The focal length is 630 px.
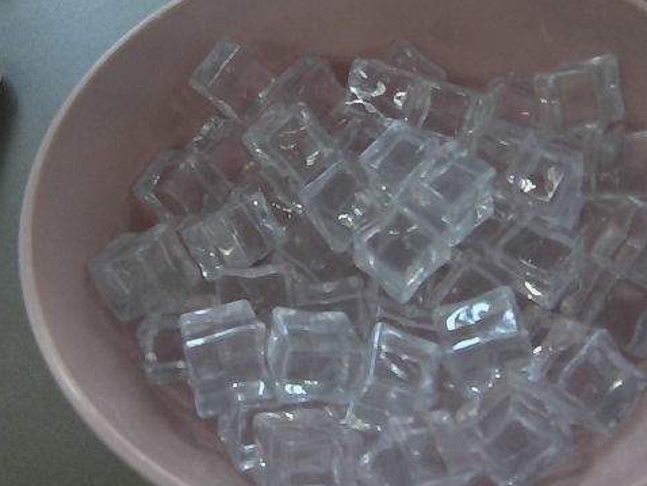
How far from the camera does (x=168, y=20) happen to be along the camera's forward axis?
8.47 inches

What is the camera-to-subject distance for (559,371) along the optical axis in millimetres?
176

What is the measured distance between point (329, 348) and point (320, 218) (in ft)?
0.156

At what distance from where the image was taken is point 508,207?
207mm

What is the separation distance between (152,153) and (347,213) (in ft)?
0.240

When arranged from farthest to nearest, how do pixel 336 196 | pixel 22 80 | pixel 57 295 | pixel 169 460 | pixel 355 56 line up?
pixel 22 80 > pixel 355 56 > pixel 336 196 > pixel 57 295 > pixel 169 460

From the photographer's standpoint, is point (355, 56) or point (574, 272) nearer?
point (574, 272)

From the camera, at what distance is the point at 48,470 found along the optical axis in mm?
231

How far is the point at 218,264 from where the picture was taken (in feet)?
0.680

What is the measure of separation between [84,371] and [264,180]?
95 mm

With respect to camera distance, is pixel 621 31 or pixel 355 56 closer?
pixel 621 31

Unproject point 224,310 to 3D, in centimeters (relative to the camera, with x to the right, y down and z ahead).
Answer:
(-3.0, 2.0, 18.9)

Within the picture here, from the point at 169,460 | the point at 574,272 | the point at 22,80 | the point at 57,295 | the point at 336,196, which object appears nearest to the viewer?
the point at 169,460

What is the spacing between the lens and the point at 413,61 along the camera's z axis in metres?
0.242

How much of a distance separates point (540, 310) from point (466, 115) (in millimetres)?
76

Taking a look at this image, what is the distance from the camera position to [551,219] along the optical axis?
199 millimetres

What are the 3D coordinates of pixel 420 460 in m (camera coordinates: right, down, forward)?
(0.025, 0.056, 0.163)

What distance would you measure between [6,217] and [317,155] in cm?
17.0

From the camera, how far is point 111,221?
0.210 meters

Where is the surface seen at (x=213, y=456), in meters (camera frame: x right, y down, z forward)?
(-0.030, 0.058, 0.171)

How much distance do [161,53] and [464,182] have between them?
0.112 m

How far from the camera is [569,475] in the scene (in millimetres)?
160

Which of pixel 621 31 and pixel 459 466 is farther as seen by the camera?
pixel 621 31
